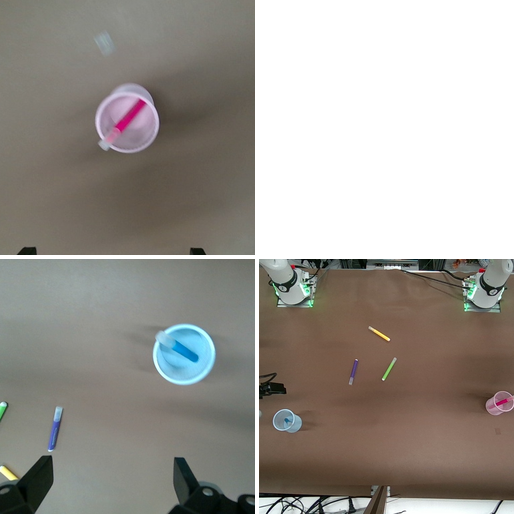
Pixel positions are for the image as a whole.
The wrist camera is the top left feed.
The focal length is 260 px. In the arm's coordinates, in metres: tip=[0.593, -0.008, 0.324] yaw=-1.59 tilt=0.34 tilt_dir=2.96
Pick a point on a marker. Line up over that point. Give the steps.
Marker: at (127, 119)
Where the gripper would land: (133, 121)
Offset right in the picture: about -0.008 m
Offset up in the picture: about 0.011 m
Picture right, in the arm's axes = (cos(yaw), sin(yaw)) = (cos(-1.59), sin(-1.59)) = (-0.019, -1.000)
Picture up, in the arm's axes = (-sin(yaw), cos(yaw)) = (1.000, -0.019)
Move = offset right * picture right + offset up * picture up = -0.008 * (-0.019, -1.000) + 0.011 * (1.000, -0.019) = (0.011, 0.008) m
Goal = tip + move = (0.593, -0.008) + (0.011, 0.008) = (0.604, 0.000) m
Length of the move = sqrt(0.011^2 + 0.008^2) = 0.014 m
Lined up already (within 0.02 m)? 0.014 < 0.02, so yes
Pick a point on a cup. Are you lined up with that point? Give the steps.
Cup: at (143, 133)
Where the gripper would land: (133, 121)
Offset right in the picture: about 0.016 m
Offset up in the picture: about -0.018 m
Picture right, in the arm's axes = (cos(yaw), sin(yaw)) = (cos(-1.59), sin(-1.59)) = (-0.019, -1.000)
Picture up, in the arm's axes = (-sin(yaw), cos(yaw)) = (1.000, -0.019)
Move = offset right * picture right + offset up * picture up = 0.016 * (-0.019, -1.000) + (-0.018) * (1.000, -0.019) = (-0.018, -0.016) m
Goal = tip + move = (0.593, -0.008) + (-0.018, -0.016) = (0.575, -0.024) m
Length of the move = sqrt((-0.018)^2 + (-0.016)^2) = 0.024 m
Lined up (within 0.02 m)? 0.024 >= 0.02, so no
